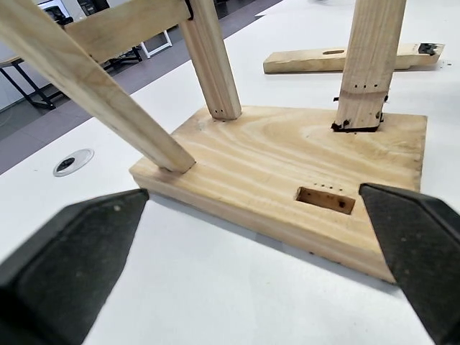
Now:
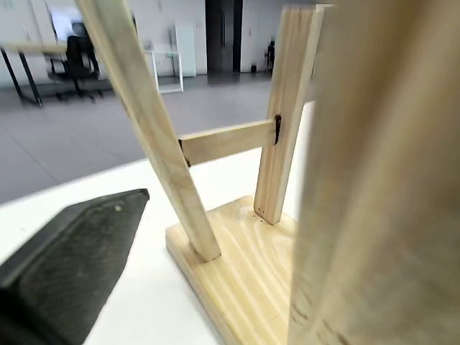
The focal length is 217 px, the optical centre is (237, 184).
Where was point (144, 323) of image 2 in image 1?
hidden
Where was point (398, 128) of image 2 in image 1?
out of view
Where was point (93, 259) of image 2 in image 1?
on the gripper
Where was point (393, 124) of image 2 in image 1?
out of view
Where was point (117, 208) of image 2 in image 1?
on the gripper
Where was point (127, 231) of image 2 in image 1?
on the gripper
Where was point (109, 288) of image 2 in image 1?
on the gripper
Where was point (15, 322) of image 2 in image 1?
on the gripper
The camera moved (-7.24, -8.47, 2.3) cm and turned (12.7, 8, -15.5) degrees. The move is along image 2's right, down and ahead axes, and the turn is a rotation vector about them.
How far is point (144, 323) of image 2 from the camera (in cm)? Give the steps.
Match in image 1: hidden, so can't triangulate
Depth by eye ≈ 18.8 cm
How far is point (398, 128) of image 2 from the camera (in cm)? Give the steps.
Match in image 1: out of view, so can't triangulate
Depth by eye ≈ 3.9 cm
